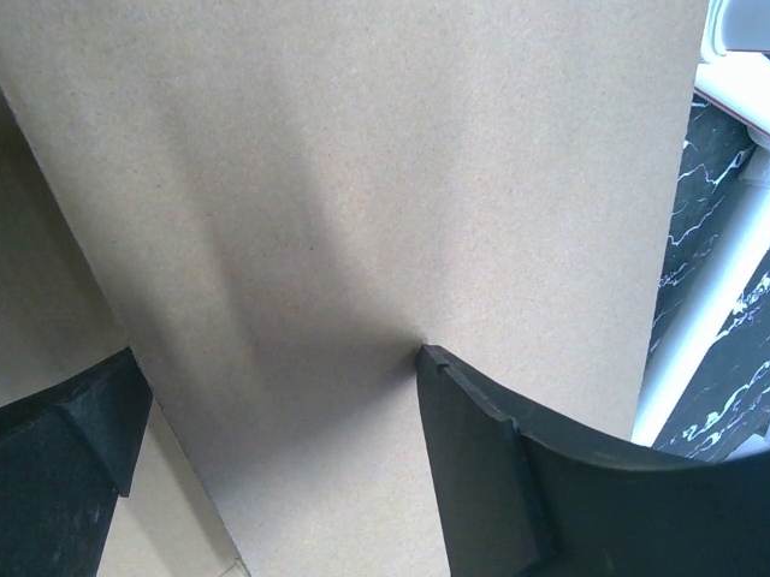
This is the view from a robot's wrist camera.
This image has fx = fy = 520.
To bring the tool in line with the white pipe seen at x=760, y=95, nudge it right.
The forward offset of the white pipe seen at x=760, y=95 from the gripper's fingertips along the approach axis is 0.143 m.
